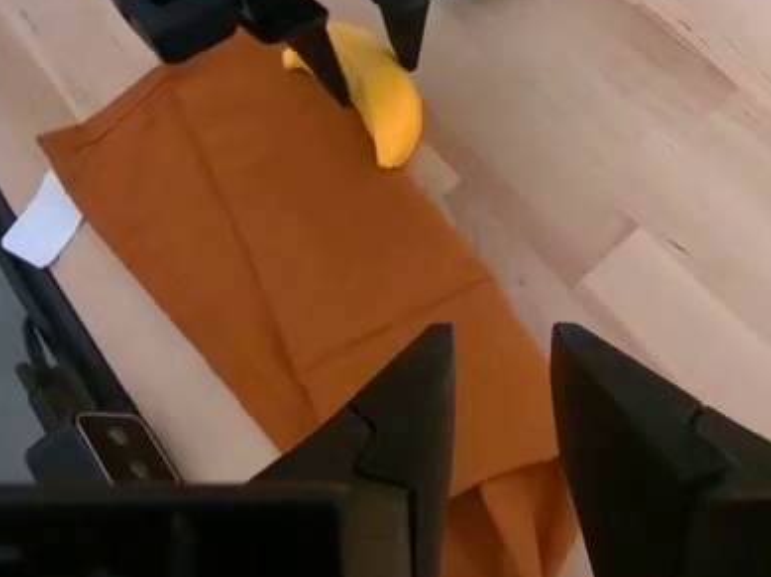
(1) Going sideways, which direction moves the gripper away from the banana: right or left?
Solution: right
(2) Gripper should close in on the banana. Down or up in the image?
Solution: up
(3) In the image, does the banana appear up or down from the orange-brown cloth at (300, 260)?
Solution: up
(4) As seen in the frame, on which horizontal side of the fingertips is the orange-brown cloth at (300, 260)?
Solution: left
